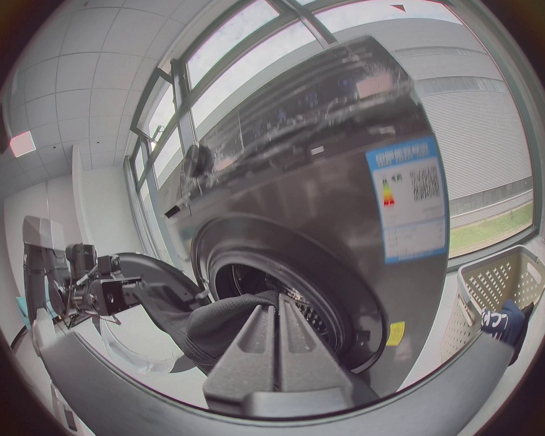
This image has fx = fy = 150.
delta depth the point at (242, 124) vs the point at (393, 137) in cm? Return JSON.

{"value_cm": 7.2}

Is it the point at (197, 171) or the point at (262, 214) that's farther from the camera? Return JSON.

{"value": "point at (197, 171)"}

What distance is the point at (226, 83) from the camera at in cm? Return JSON.

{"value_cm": 101.1}

At what distance from the camera does the point at (284, 169) appear in cm? Return JSON.

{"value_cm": 15.4}

Tell me the distance between the camera and the point at (378, 254). Measure in cm. Return JSON.

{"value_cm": 12.8}

